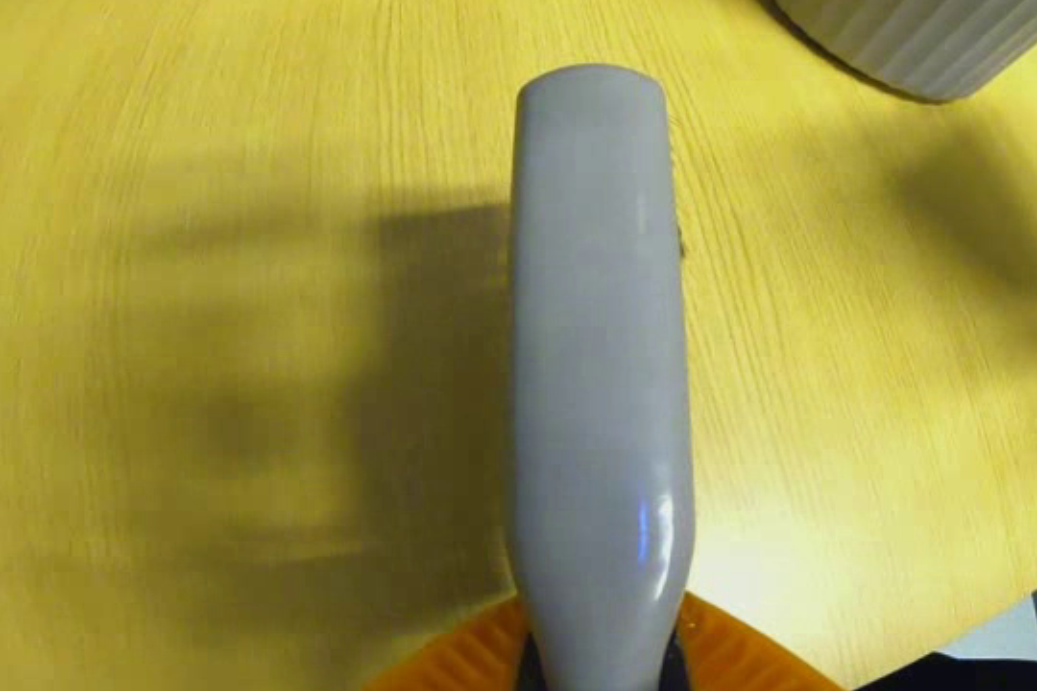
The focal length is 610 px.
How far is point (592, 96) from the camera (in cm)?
11.8
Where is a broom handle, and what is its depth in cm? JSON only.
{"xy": [596, 388], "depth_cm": 9.9}
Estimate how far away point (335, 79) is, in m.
0.221
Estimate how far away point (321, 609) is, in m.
0.156
